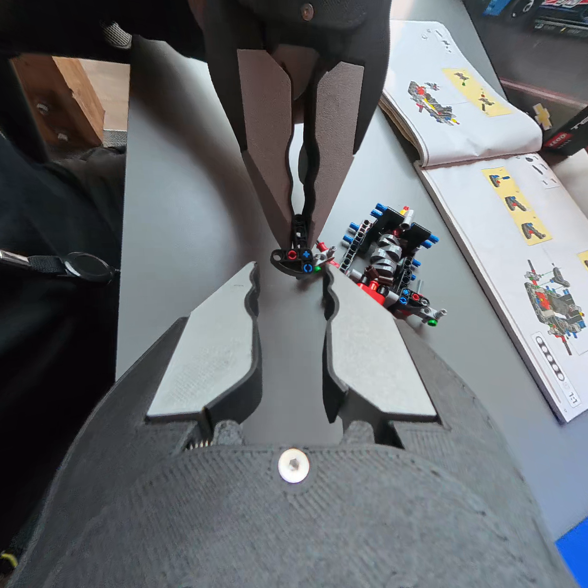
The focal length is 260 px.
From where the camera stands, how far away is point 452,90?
33.2cm

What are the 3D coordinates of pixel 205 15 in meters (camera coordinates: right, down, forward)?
(-0.038, -0.119, 0.107)

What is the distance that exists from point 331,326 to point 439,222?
0.231 metres

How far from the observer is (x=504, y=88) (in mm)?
366

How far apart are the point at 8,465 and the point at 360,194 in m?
0.355

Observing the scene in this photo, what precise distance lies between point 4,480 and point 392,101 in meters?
0.486

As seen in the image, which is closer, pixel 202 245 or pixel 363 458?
pixel 363 458

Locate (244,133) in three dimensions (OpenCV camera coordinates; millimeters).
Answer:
(-25, -80, 126)

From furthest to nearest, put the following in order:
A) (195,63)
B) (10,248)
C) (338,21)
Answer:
(195,63), (10,248), (338,21)

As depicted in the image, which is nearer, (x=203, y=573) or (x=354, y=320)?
(x=203, y=573)

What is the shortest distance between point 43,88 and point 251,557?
1.220 meters

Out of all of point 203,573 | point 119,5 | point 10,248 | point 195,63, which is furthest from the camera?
point 195,63

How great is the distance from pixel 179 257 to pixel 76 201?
14.7 cm

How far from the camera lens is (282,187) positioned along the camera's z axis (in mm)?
140

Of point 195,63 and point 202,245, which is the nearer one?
point 202,245

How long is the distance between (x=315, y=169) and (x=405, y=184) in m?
0.168

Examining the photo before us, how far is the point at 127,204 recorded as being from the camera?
7.75 inches

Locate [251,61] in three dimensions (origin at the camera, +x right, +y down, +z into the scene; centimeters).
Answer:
(-2.0, -10.8, 11.6)

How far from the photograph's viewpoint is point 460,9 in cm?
42.4

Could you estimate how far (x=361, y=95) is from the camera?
132mm

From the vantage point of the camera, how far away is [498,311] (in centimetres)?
23.6

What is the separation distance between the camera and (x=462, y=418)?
2.49 inches

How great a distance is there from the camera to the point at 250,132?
0.126m
